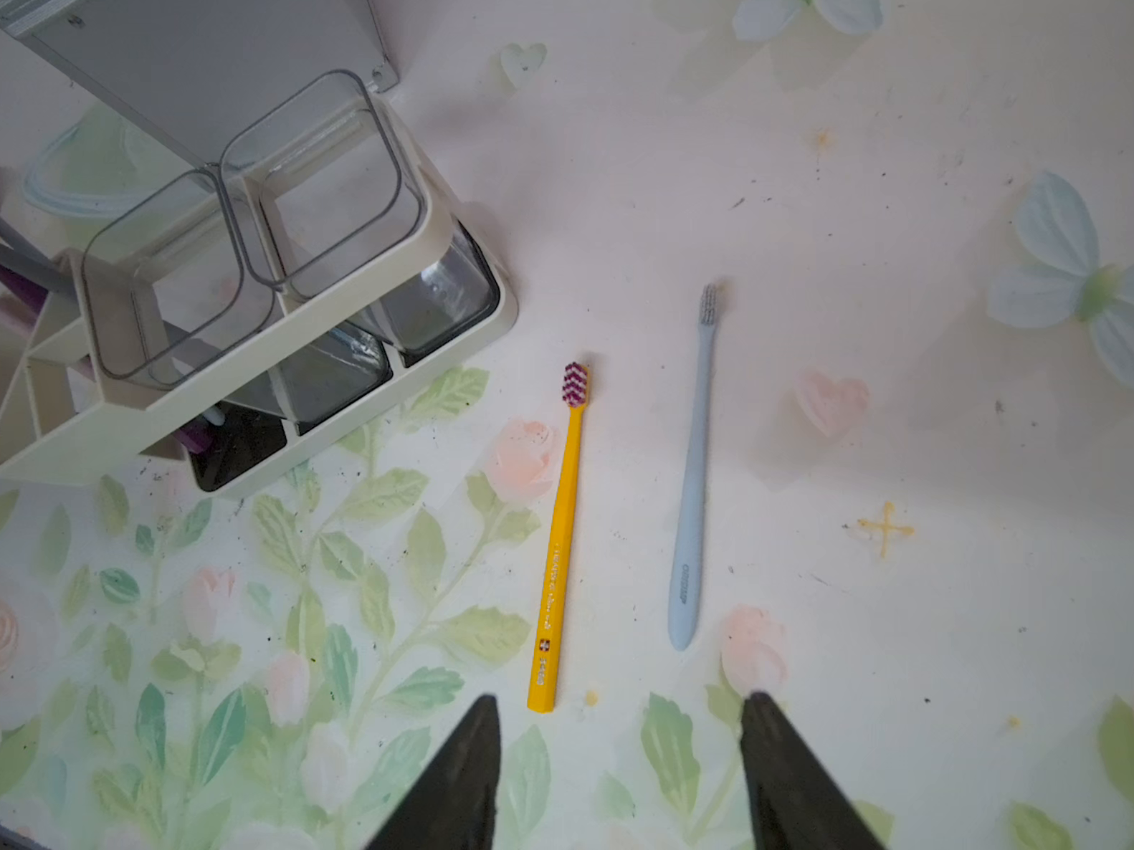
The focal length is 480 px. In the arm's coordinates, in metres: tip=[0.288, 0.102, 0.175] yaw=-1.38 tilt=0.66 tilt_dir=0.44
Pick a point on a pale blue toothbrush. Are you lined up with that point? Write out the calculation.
Pale blue toothbrush: at (683, 609)
Where the gripper would land if lowered vertically: (681, 600)
Offset right in the image ~ 0.001 m
Offset up in the image ~ -0.004 m
Image right, in the arm's axes = (cos(yaw), sin(yaw)) = (cos(-1.38), sin(-1.38)) = (0.190, -0.982)
Image up, in the arm's axes = (-sin(yaw), cos(yaw)) = (0.982, 0.190)
Move = offset right * image right + offset up * image up = 0.001 * (0.190, -0.982) + (-0.004) * (0.982, 0.190) = (-0.004, -0.002) m
Target = tip + move = (0.288, 0.102) + (-0.004, -0.002) = (0.284, 0.100) m
Distance to move = sqrt((-0.004)**2 + (-0.002)**2) = 0.004 m
Lined up (within 0.02 m)? 0.004 < 0.02, so yes
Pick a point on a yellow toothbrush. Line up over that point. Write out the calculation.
Yellow toothbrush: at (578, 376)
Where the gripper would land if lowered vertically: (681, 600)
Offset right in the image ~ -0.056 m
Offset up in the image ~ 0.113 m
Image right, in the arm's axes = (cos(yaw), sin(yaw)) = (cos(-1.38), sin(-1.38)) = (0.190, -0.982)
Image up, in the arm's axes = (-sin(yaw), cos(yaw)) = (0.982, 0.190)
Move = offset right * image right + offset up * image up = -0.056 * (0.190, -0.982) + 0.113 * (0.982, 0.190) = (0.100, 0.076) m
Target = tip + move = (0.288, 0.102) + (0.100, 0.076) = (0.388, 0.178) m
Distance to move = sqrt(0.100**2 + 0.076**2) = 0.126 m
Lined up already (within 0.02 m)? 0.126 >= 0.02, so no
